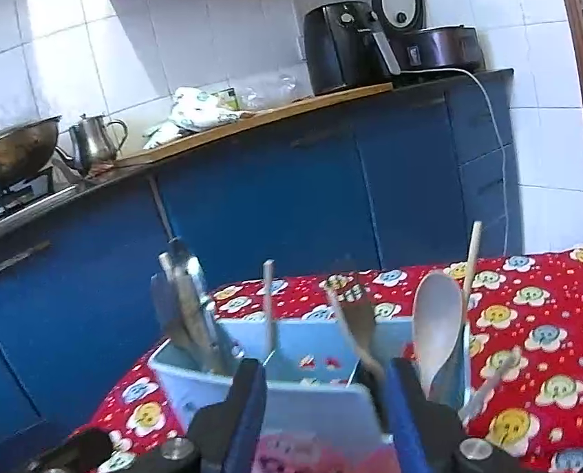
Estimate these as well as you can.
Comparing how far pixel 314,4 and pixel 427,342 are from the camera, the nearer is pixel 427,342.
The scene depth at pixel 112,117 is 110.7 centimeters.
Depth comparison of pixel 182,280 and pixel 566,298: the farther is pixel 566,298.
In this image, the depth of pixel 281,167 is roughly 84.9 centimeters.
Relative to the camera, pixel 230,63 sits at a depth of 127.7 centimeters.
